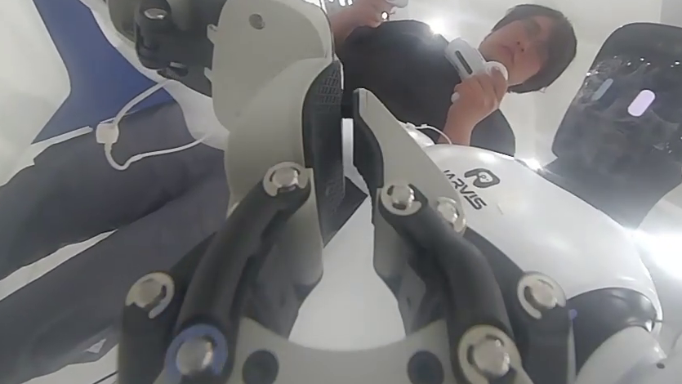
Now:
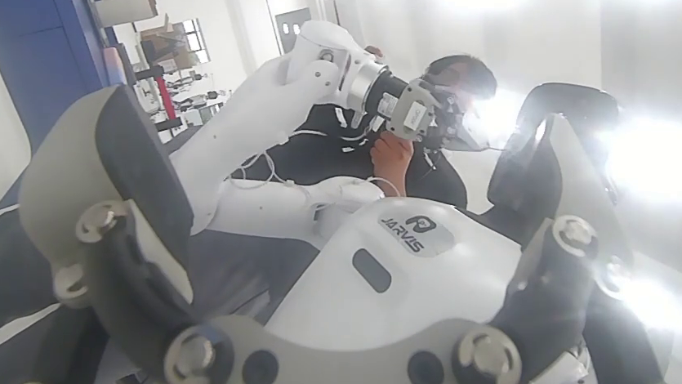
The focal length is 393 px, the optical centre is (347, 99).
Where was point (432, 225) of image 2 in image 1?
[495, 180]
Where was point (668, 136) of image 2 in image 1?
out of view
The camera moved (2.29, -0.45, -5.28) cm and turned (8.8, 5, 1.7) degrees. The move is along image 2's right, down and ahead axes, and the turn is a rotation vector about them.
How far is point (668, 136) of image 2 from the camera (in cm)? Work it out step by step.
Match in image 1: out of view, so can't triangulate
Estimated depth ~ 453.3 cm
